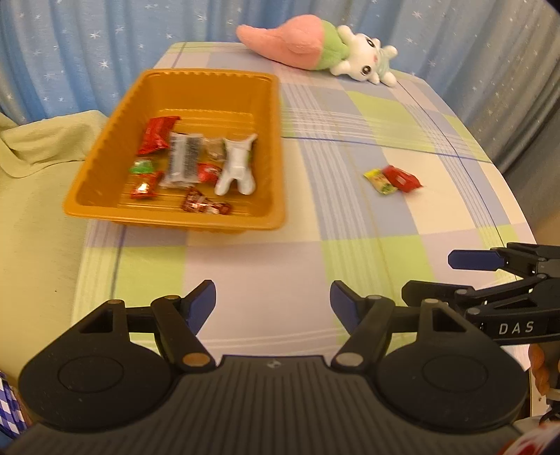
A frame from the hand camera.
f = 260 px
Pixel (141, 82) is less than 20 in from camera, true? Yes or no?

yes

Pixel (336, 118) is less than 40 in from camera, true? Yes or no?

yes

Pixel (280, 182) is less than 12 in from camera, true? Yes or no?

yes

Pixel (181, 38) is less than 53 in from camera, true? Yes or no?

yes

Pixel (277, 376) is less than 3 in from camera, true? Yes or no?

yes

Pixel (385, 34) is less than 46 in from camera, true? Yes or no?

yes

